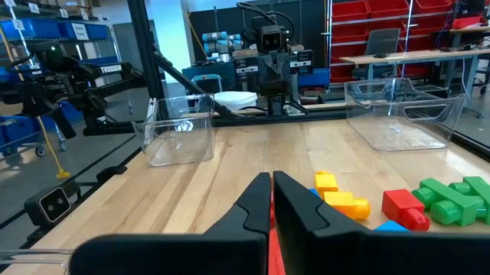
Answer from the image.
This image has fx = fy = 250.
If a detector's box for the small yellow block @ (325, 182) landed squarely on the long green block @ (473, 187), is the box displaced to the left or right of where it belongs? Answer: right
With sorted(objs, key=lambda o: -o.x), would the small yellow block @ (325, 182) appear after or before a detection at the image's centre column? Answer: before
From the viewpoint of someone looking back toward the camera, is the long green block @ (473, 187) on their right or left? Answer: left
